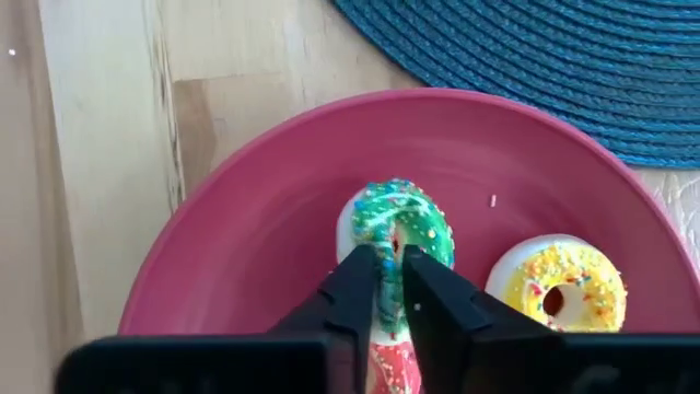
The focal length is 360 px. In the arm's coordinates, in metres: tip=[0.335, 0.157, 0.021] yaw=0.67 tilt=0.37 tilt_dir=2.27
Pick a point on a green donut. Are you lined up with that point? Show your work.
Green donut: pixel (394, 229)
Going straight down, the gripper lands at: (382, 249)
Error right in the picture ≈ 0.002 m
Error up in the picture ≈ 0.010 m
Picture right, in the arm's axes = (cos(yaw), sin(yaw)) = (cos(0.67), sin(0.67)) = (0.784, 0.621)
Picture up, in the arm's axes = (-sin(yaw), cos(yaw)) = (-0.621, 0.784)
Move = error right × picture right + error up × picture up = 0.002 × (0.784, 0.621) + 0.010 × (-0.621, 0.784) = (-0.005, 0.009) m
Target = tip + move = (0.335, 0.157) + (-0.005, 0.009) = (0.330, 0.166) m
Length of the move = √((-0.005)² + 0.009²) = 0.010 m
Lined up (within 0.02 m)? 0.010 < 0.02, so yes
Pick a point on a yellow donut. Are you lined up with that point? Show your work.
Yellow donut: pixel (558, 286)
Going straight down, the gripper lands at: (382, 249)
Error right in the picture ≈ 0.058 m
Error up in the picture ≈ -0.010 m
Picture right, in the arm's axes = (cos(yaw), sin(yaw)) = (cos(0.67), sin(0.67)) = (0.784, 0.621)
Picture up, in the arm's axes = (-sin(yaw), cos(yaw)) = (-0.621, 0.784)
Move = error right × picture right + error up × picture up = 0.058 × (0.784, 0.621) + (-0.010) × (-0.621, 0.784) = (0.052, 0.028) m
Target = tip + move = (0.335, 0.157) + (0.052, 0.028) = (0.387, 0.185) m
Length of the move = √(0.052² + 0.028²) = 0.059 m
Lined up (within 0.02 m)? 0.059 ≥ 0.02, so no
